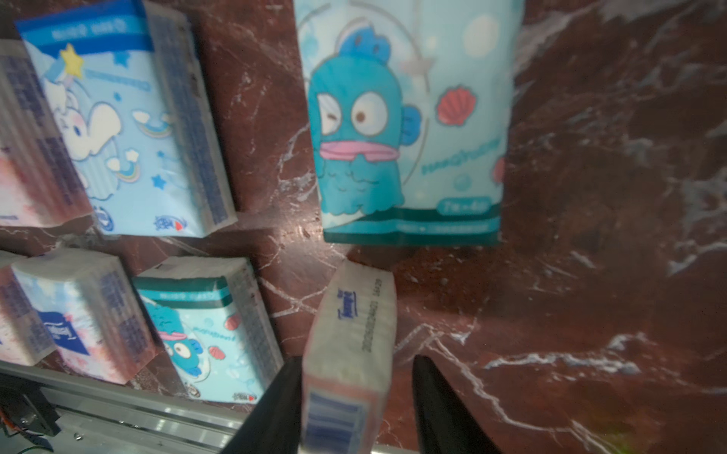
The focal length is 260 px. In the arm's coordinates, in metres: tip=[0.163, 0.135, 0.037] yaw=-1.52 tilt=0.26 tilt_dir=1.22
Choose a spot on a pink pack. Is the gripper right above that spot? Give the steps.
Pink pack: at (350, 314)
Going straight down, the gripper lands at: (359, 369)
Gap right in the image ~ -0.003 m
Gap up in the image ~ 0.022 m
Image right, in the arm's axes = (cos(yaw), sin(yaw)) = (cos(-1.52), sin(-1.52)) = (0.051, -0.999)
Image up, in the arm's axes = (-sin(yaw), cos(yaw)) = (0.999, 0.051)
Move = gap right * image right + gap up * image up = -0.003 * (0.051, -0.999) + 0.022 * (0.999, 0.051) = (0.022, 0.004) m
New position = tip + move = (0.163, 0.135) + (0.022, 0.004) = (0.185, 0.139) m
Length of the move = sqrt(0.022**2 + 0.004**2) = 0.022 m
Lined up (within 0.02 m)? 0.022 >= 0.02, so no
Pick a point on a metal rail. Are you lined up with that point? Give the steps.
Metal rail: at (117, 415)
Going straight down, the gripper lands at: (359, 369)
Gap right in the image ~ -0.247 m
Gap up in the image ~ -0.171 m
Image right, in the arm's axes = (cos(yaw), sin(yaw)) = (cos(-1.52), sin(-1.52)) = (0.051, -0.999)
Image up, in the arm's axes = (-sin(yaw), cos(yaw)) = (0.999, 0.051)
Move = gap right * image right + gap up * image up = -0.247 * (0.051, -0.999) + (-0.171) * (0.999, 0.051) = (-0.183, 0.238) m
New position = tip + move = (0.163, 0.135) + (-0.183, 0.238) = (-0.020, 0.373) m
Length of the move = sqrt((-0.183)**2 + 0.238**2) = 0.300 m
Lined up (within 0.02 m)? 0.300 >= 0.02, so no
